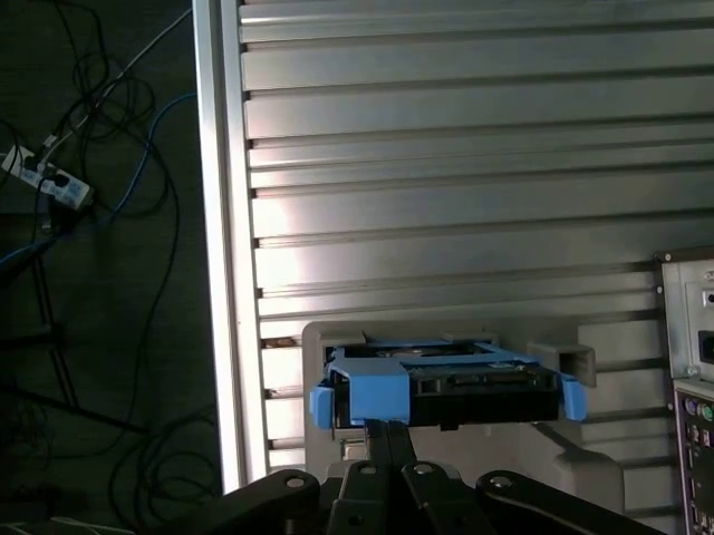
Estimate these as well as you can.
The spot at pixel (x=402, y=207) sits 354 millimeters from the camera.
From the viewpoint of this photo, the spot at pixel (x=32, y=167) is 1133 millimeters away.
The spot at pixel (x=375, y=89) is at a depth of 356 millimeters.
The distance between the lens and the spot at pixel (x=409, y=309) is 352 millimeters.
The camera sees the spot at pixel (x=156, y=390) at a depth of 1163 millimeters.
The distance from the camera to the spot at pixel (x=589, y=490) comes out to 204 millimeters.
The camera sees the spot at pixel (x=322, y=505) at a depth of 107 millimeters.
